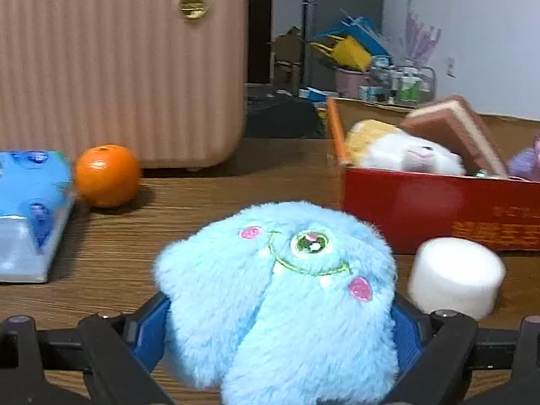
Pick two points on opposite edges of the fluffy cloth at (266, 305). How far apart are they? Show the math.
Physical size ≈ 7.1 cm
Endpoints: (169, 309), (391, 301)
Size in pixels = √((391 − 169)² + (309 − 301)²) = 222 px
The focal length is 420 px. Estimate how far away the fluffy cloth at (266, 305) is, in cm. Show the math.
Distance from the camera = focal length × physical size / size in pixels = 420 × 7.1 / 222 = 13.4 cm
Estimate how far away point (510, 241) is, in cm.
30.1
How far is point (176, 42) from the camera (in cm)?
37.0
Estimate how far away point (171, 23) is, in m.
0.362
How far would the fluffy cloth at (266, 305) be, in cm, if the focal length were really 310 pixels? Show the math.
Distance from the camera = focal length × physical size / size in pixels = 310 × 7.1 / 222 = 9.9 cm
